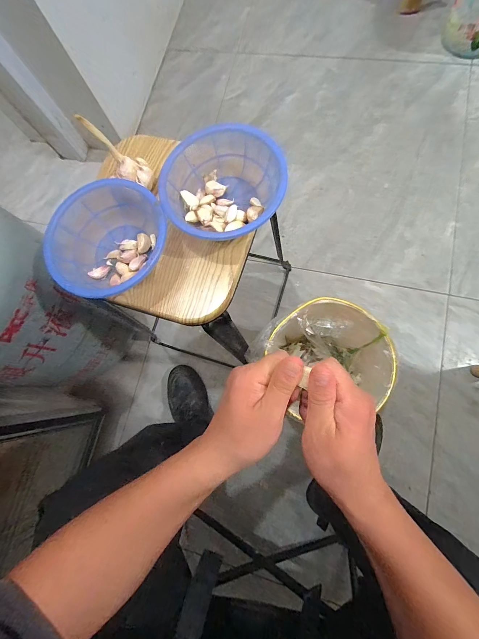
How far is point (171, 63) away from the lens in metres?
1.089

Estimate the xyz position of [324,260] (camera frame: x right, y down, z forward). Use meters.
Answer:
(0.254, -0.176, 0.849)

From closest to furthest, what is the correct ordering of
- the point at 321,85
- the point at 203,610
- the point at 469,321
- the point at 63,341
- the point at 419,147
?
1. the point at 203,610
2. the point at 63,341
3. the point at 469,321
4. the point at 419,147
5. the point at 321,85

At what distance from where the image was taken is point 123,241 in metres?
0.407

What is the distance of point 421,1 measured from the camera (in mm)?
1023

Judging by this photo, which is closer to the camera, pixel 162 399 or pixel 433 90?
pixel 162 399

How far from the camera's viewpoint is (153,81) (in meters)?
1.068

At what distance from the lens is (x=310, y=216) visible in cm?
89.1

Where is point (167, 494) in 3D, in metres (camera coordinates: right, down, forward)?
(-0.061, 0.149, 0.241)

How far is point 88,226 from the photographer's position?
0.408m

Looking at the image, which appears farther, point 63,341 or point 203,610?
point 63,341

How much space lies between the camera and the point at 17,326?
42.9 cm

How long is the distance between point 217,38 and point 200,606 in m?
1.670

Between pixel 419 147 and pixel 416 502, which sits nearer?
pixel 416 502

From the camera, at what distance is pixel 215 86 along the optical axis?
105.9 centimetres

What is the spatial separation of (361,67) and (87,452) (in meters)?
1.529

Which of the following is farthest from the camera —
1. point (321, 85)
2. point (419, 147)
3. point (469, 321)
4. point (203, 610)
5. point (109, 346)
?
point (321, 85)

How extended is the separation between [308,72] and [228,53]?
1.107 ft

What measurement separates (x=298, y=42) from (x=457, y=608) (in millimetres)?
1562

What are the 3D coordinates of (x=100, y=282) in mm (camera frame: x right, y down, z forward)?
(-196, -52, 399)

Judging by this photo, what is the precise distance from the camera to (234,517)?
2.343 feet

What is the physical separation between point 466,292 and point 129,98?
48.38 inches

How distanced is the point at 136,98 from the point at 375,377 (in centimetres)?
118.7
